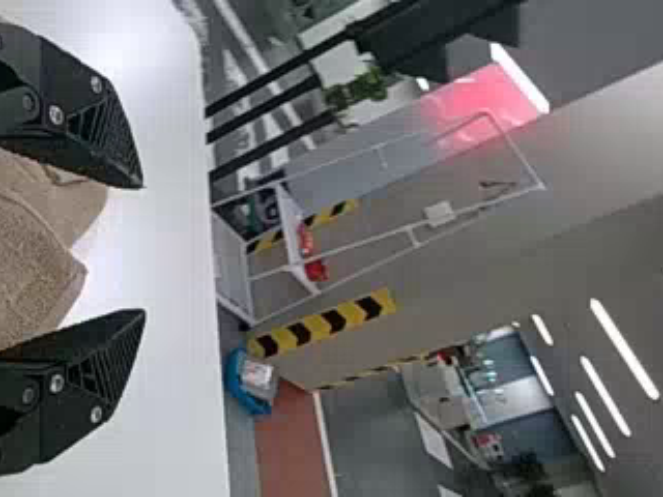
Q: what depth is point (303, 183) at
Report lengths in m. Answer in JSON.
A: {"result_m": 2.70}
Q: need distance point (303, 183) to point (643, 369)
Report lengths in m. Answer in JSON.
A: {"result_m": 4.69}
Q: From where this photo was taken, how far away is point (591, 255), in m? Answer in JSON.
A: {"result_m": 2.18}
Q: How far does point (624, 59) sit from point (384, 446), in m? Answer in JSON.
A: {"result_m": 3.56}
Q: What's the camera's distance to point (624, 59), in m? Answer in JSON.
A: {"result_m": 3.08}
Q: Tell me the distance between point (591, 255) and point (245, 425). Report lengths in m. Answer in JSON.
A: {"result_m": 1.79}
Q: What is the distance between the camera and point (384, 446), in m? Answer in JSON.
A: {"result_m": 4.15}
